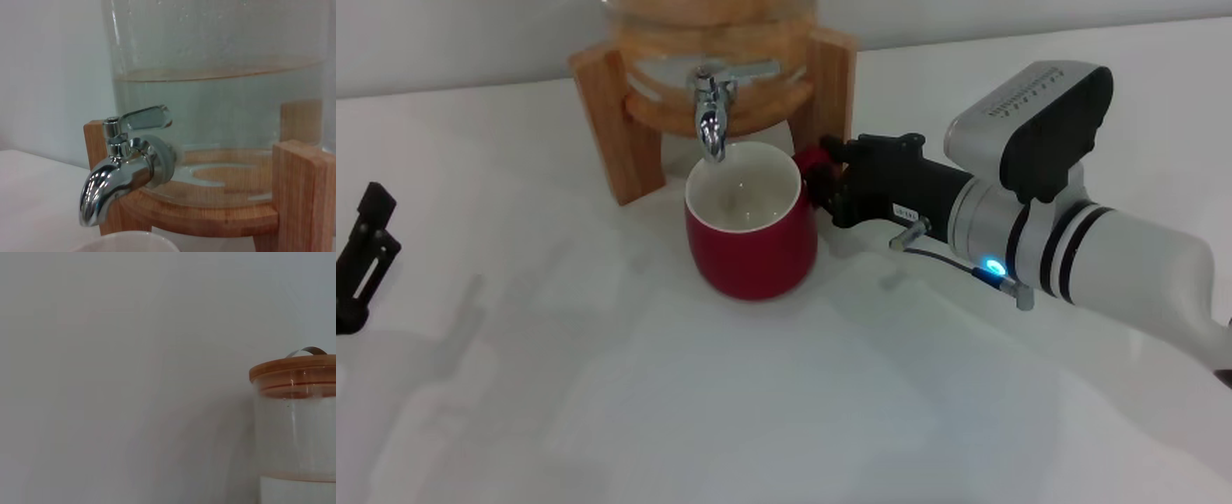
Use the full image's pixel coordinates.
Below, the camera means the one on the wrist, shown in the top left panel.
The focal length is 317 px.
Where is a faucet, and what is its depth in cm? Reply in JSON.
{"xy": [126, 163], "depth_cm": 18.2}
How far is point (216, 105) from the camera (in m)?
0.185
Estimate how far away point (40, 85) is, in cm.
57.1
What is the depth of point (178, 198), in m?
0.202
